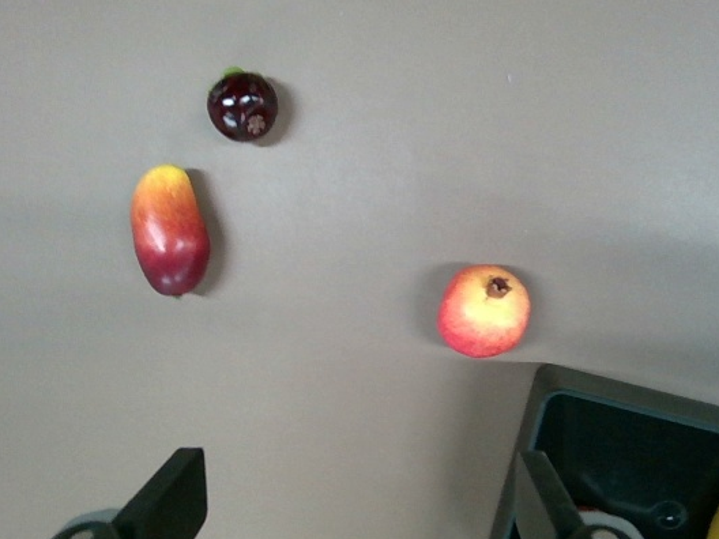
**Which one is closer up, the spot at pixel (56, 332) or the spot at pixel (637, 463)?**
spot at pixel (637, 463)

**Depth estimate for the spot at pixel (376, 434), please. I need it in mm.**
520

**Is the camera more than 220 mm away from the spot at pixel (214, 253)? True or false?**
true

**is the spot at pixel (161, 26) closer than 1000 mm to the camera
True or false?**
true

